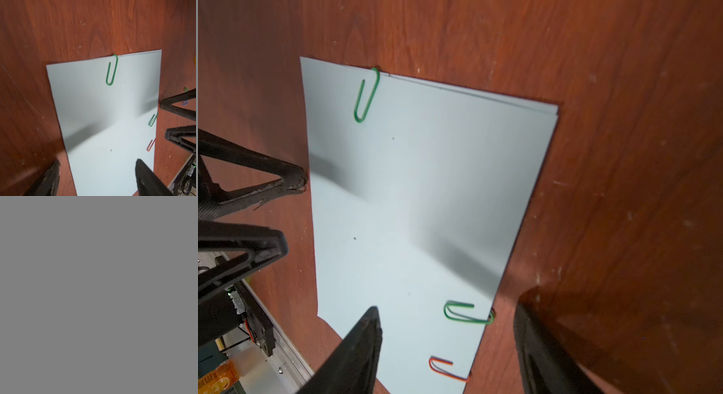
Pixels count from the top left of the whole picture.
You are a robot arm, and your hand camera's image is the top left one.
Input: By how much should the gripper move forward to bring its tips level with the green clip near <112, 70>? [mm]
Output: 47 millimeters.
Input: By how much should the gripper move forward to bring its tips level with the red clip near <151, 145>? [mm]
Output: 73 millimeters.
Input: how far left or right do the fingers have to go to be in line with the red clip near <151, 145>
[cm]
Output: 9.1 centimeters right.
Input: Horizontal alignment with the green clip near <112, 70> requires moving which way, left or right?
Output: Right.
